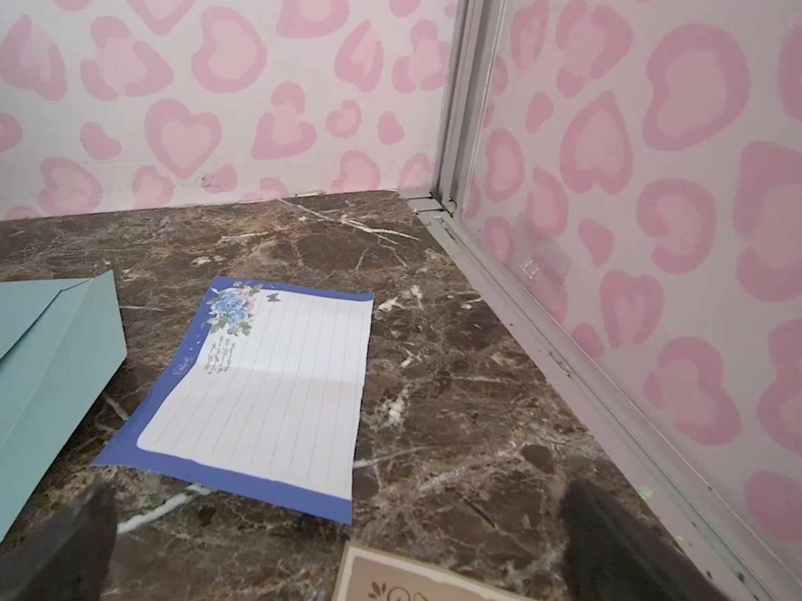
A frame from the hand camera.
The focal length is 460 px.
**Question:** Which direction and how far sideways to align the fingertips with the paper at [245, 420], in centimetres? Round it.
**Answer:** left by 5 cm

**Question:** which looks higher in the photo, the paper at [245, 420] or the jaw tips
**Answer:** the paper at [245, 420]

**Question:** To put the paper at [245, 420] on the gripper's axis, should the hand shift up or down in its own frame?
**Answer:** down

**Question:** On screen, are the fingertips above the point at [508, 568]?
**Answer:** yes

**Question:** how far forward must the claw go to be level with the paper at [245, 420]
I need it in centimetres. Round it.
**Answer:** 12 cm

